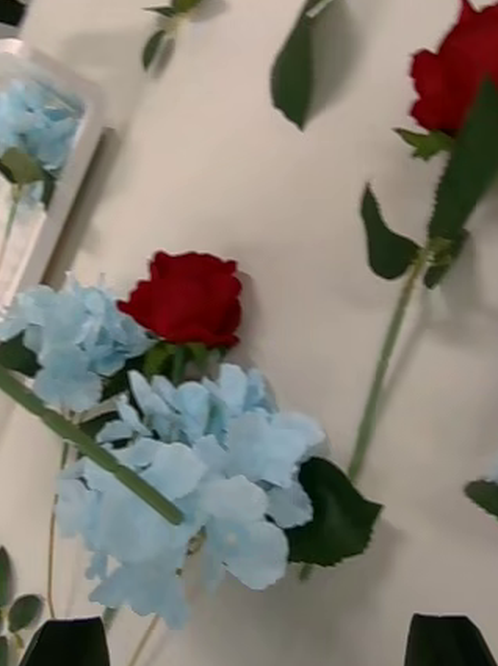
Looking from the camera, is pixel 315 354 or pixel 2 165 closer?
pixel 315 354

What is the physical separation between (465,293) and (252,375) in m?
0.143

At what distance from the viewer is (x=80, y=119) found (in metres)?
0.623

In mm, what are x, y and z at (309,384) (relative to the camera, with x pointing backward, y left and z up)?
(-378, -37, -32)

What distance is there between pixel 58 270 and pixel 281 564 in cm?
44.3

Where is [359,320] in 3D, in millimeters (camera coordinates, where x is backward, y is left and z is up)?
(-363, -65, 7)

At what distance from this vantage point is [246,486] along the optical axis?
1.018 ft

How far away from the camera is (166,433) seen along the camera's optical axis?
1.206ft

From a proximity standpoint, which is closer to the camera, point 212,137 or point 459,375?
point 459,375

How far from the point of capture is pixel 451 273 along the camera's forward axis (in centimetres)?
33.0

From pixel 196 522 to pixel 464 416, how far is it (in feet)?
0.466

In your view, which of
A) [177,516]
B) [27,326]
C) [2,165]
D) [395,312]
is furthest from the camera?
[2,165]

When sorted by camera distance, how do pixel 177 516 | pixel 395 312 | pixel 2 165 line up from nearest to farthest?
pixel 177 516
pixel 395 312
pixel 2 165

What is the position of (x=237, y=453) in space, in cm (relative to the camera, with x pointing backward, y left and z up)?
(-34.2, 0.7, -6.7)

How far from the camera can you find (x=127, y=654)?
42.8 centimetres

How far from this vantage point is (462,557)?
0.290 m

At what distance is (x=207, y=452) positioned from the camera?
335mm

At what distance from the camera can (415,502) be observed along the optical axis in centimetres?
31.2

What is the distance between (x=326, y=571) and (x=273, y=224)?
0.756 feet

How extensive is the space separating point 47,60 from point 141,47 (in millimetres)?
110

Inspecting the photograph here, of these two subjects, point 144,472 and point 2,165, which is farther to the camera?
point 2,165

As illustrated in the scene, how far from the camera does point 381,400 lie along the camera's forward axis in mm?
340

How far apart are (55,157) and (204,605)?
43.9 cm
